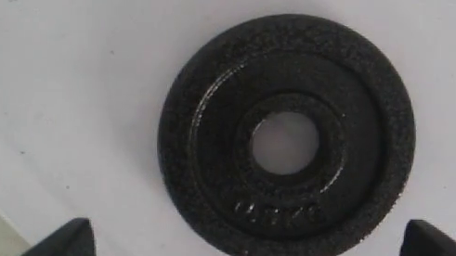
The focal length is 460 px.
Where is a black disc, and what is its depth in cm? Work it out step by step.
Location: (307, 65)
Endpoints: (159, 140), (414, 140)
Span in the image = 414 - 159 = 255 px
Actual span: about 8.8 cm
Depth = focal length * actual span / span in the image = 460 * 8.8 / 255 = 15.9 cm
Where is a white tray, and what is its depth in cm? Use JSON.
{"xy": [79, 57], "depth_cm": 16.2}
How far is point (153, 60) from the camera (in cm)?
16.3
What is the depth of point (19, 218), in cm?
16.8
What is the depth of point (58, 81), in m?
0.163
